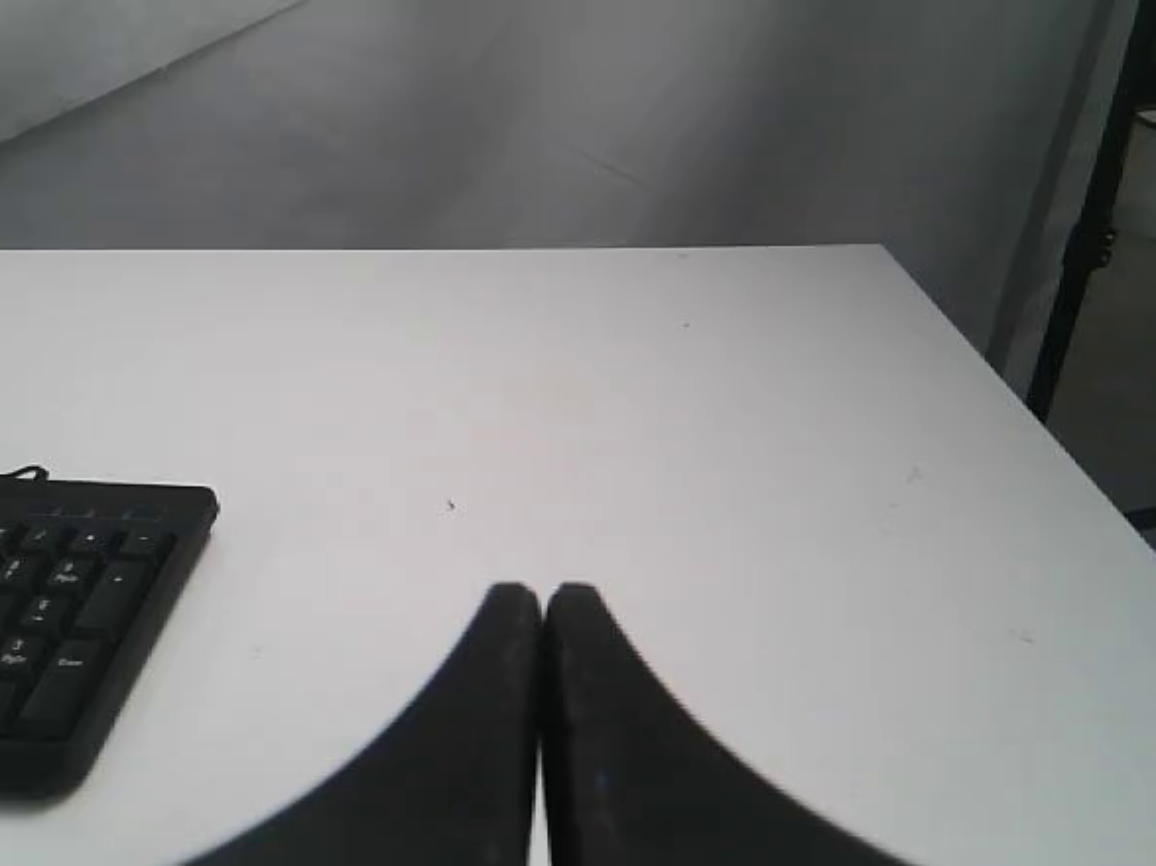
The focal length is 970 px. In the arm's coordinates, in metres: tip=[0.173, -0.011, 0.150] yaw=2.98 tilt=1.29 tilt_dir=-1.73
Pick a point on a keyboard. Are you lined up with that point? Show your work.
Keyboard: pixel (50, 599)
Going straight down, the gripper lands: below the picture
Offset right in the picture ≈ -0.167 m
Offset up in the picture ≈ 0.168 m
Picture right, in the arm's axes = (cos(yaw), sin(yaw)) = (cos(2.98), sin(2.98)) = (-0.987, 0.161)
Picture up, in the arm's axes = (-sin(yaw), cos(yaw)) = (-0.161, -0.987)
Move = offset right × picture right + offset up × picture up = -0.167 × (-0.987, 0.161) + 0.168 × (-0.161, -0.987) = (0.138, -0.193) m
Goal = tip + move = (0.173, -0.011) + (0.138, -0.193) = (0.311, -0.204) m
Distance to move = √(0.138² + (-0.193)²) = 0.237 m
Lined up (within 0.02 m)? 0.237 ≥ 0.02, so no
